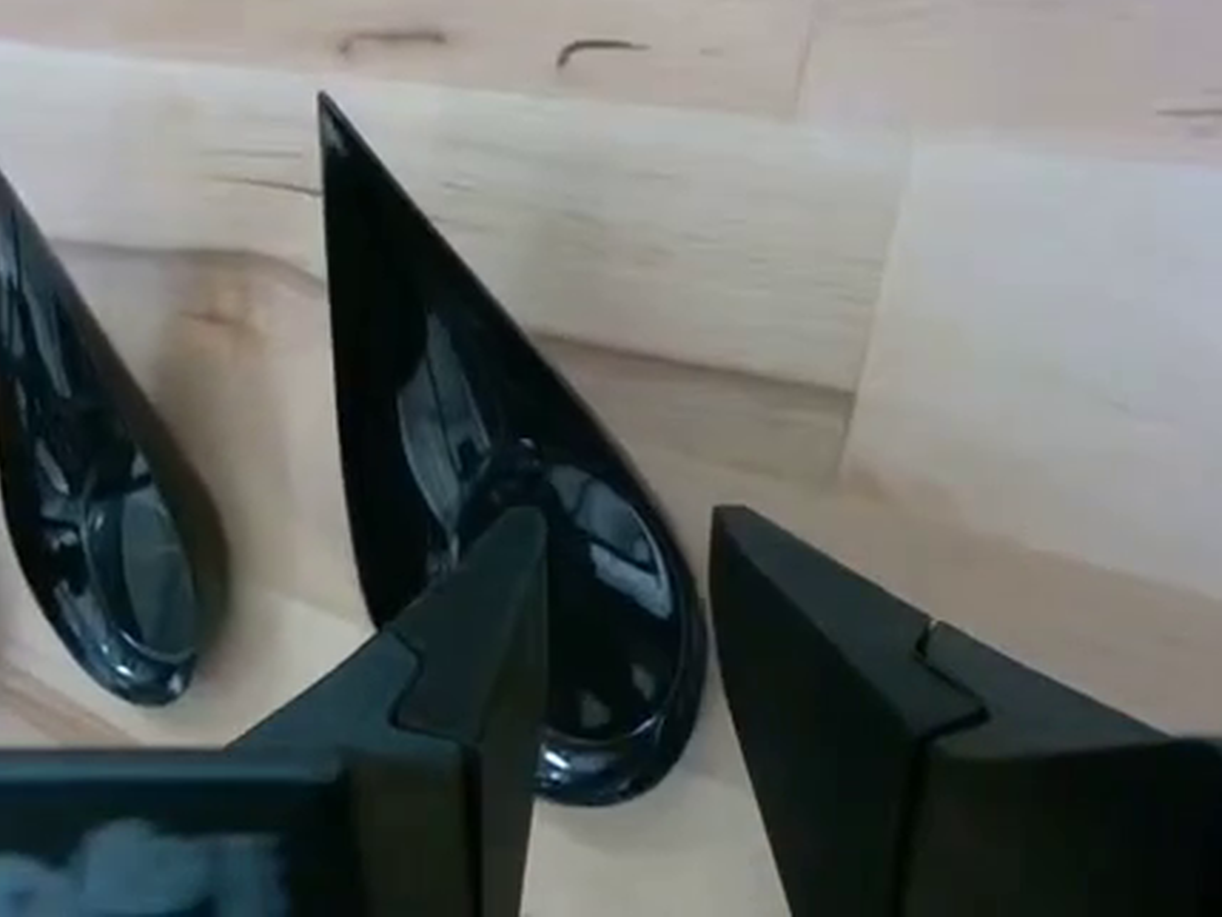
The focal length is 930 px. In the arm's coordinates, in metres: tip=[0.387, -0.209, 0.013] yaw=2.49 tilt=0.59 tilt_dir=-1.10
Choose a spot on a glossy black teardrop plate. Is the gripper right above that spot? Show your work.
Glossy black teardrop plate: at (471, 434)
Going straight down, the gripper lands at: (670, 543)
Gap right in the image ≈ -0.024 m
Gap up in the image ≈ 0.012 m
Image right, in the arm's axes = (cos(yaw), sin(yaw)) = (cos(2.49), sin(2.49)) = (-0.795, 0.606)
Image up, in the arm's axes = (-sin(yaw), cos(yaw)) = (-0.606, -0.795)
Move = gap right × image right + gap up × image up = -0.024 × (-0.795, 0.606) + 0.012 × (-0.606, -0.795) = (0.012, -0.024) m
New position = tip + move = (0.387, -0.209) + (0.012, -0.024) = (0.399, -0.233) m
Length of the move = √(0.012² + (-0.024)²) = 0.027 m
Lined up (within 0.02 m)? 0.027 ≥ 0.02, so no
